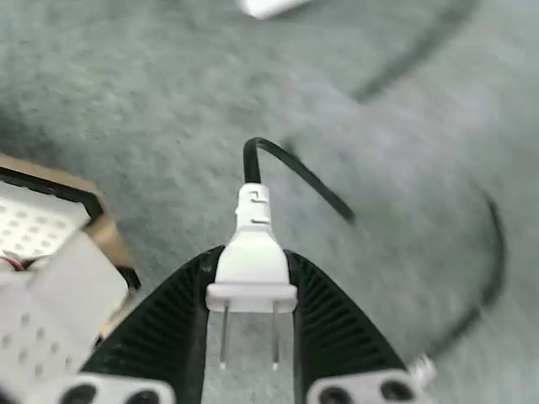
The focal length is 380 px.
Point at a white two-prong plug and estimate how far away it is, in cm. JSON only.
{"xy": [251, 284], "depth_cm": 10.7}
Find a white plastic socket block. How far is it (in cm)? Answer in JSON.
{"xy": [38, 220], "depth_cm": 20.2}
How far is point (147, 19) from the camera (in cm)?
16.9
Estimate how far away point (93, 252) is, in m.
0.21
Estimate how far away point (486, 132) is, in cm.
18.0
